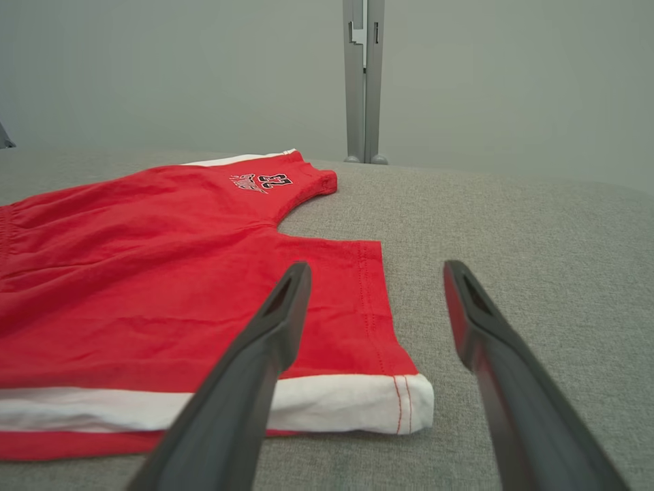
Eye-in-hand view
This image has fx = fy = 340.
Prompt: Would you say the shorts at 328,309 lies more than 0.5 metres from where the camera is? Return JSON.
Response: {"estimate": false}

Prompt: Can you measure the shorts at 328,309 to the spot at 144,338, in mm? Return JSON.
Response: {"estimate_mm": 113}

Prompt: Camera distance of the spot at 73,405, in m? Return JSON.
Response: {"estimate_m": 0.174}

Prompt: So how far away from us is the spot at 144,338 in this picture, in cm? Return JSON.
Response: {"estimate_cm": 21.5}

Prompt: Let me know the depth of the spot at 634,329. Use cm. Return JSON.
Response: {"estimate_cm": 19.8}

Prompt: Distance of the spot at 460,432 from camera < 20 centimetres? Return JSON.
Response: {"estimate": true}

